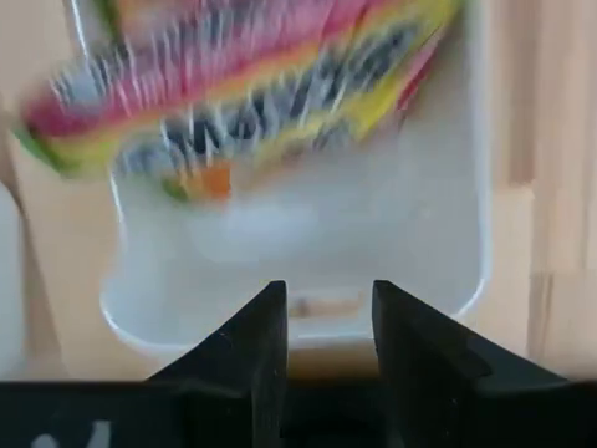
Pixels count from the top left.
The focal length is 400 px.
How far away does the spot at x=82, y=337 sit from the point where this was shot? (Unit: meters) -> Depth: 0.236 m.
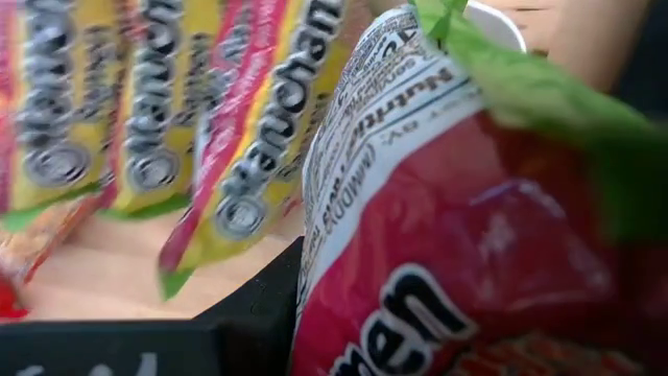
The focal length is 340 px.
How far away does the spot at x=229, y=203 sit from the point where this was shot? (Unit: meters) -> Depth: 0.123 m.
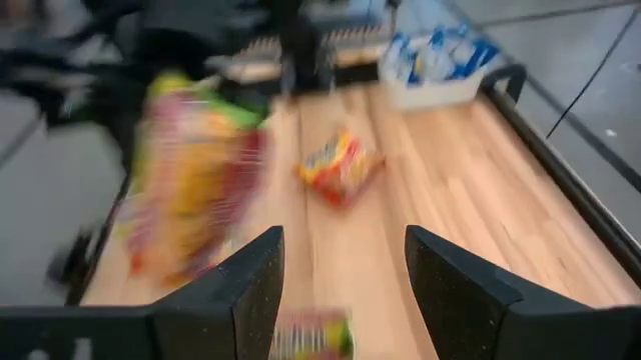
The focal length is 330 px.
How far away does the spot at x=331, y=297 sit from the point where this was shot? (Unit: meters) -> Depth: 0.417 m.
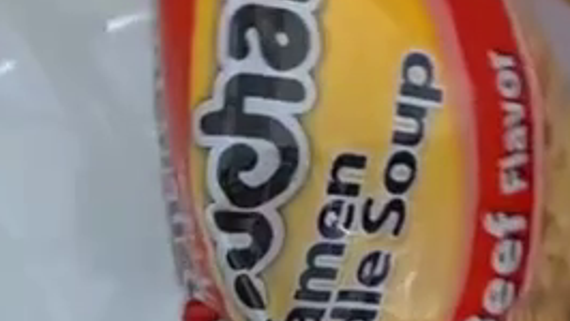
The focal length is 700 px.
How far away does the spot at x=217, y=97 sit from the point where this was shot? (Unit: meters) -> Depth: 0.096 m.
